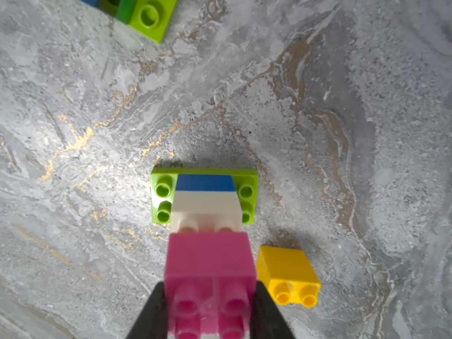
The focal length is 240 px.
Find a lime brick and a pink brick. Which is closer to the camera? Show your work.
Lime brick: at (163, 175), depth: about 14.2 cm
Pink brick: at (209, 267), depth: about 8.4 cm
Comparison: 8.4 < 14.2
Answer: pink brick
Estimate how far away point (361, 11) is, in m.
0.127
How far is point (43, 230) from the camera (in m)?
0.160
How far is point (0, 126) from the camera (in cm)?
13.7
